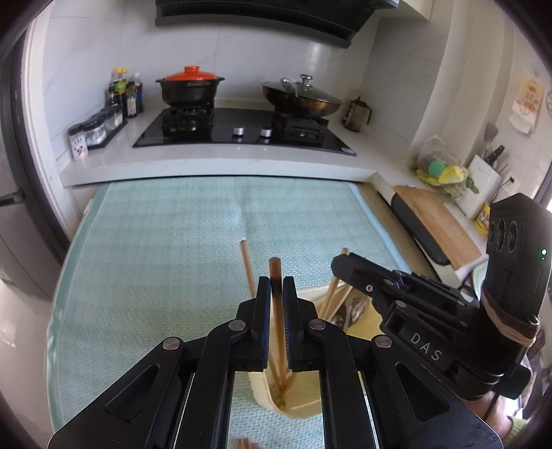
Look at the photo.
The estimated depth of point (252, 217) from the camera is 465 mm.
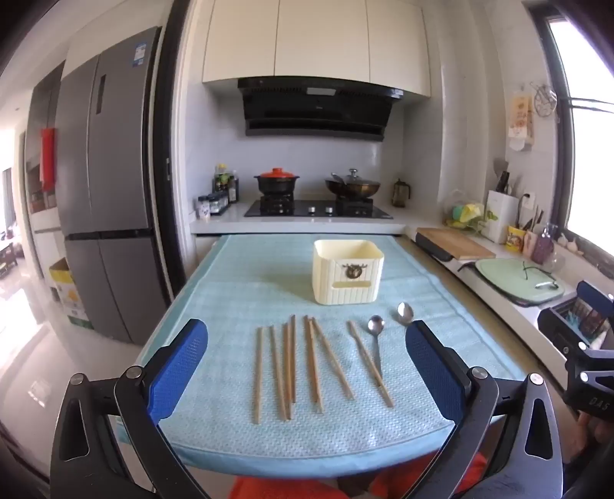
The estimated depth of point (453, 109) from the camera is 913 mm.
